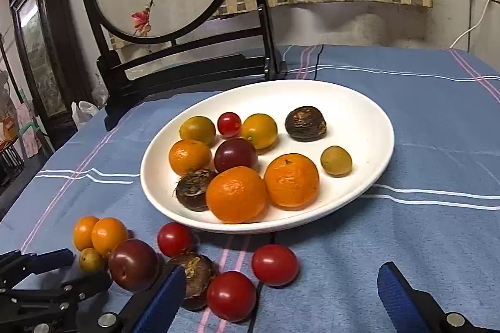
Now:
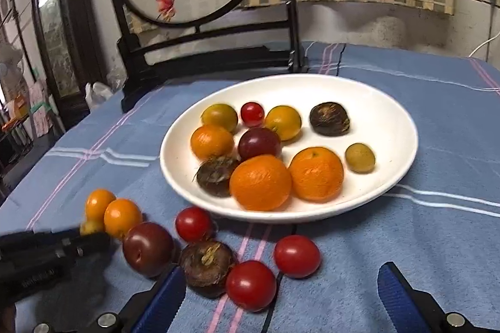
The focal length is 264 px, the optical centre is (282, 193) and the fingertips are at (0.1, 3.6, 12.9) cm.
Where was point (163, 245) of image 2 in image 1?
[147, 261]
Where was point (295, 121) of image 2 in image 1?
[270, 129]
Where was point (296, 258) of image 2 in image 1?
[273, 267]
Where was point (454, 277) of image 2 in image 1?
[438, 275]
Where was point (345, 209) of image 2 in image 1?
[322, 214]
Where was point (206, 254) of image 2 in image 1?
[187, 267]
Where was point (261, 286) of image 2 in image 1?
[240, 296]
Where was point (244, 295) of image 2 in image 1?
[224, 306]
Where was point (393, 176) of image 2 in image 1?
[370, 176]
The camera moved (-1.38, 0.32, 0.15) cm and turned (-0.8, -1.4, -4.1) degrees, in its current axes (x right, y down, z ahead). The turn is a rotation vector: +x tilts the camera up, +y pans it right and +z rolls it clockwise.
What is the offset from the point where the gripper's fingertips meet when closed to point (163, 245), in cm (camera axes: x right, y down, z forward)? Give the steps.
Same point in image 1: (147, 261)
Lens distortion: too large to triangulate
Depth by eye ≈ 16.9 cm
Right of the camera ≈ -8.4 cm
Down from the camera ≈ 3.6 cm
From the fingertips = (right, down, depth) - fingertips = (-8.4, 3.6, 16.9) - (0.1, 3.6, 12.9) = (-8.5, 0.0, 4.0) cm
Between the fingers? no
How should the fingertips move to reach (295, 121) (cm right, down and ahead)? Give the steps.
Same point in image 1: (270, 129)
Lens distortion: small
With the camera's turn undone = (270, 129) rotated by (0.8, 1.4, 4.1) degrees = (281, 125)
Disparity in x = 281 - 295 = -14 px
Pixels from centre = 281 - 282 = -1 px
Depth = (focal length × move right - pixels from centre × move ahead) / disparity = (264 × (-1.38) - (-1) × 0.15) / (-14) = (-364.32 - (-0.15)) / (-14) = -364.17 / (-14) = 26.0 cm
Right of the camera ≈ 1.3 cm
Down from the camera ≈ -7.3 cm
From the fingertips = (right, down, depth) - fingertips = (1.3, -7.3, 26.0) - (0.1, 3.6, 12.9) = (1.2, -10.9, 13.1) cm
Between the fingers? no
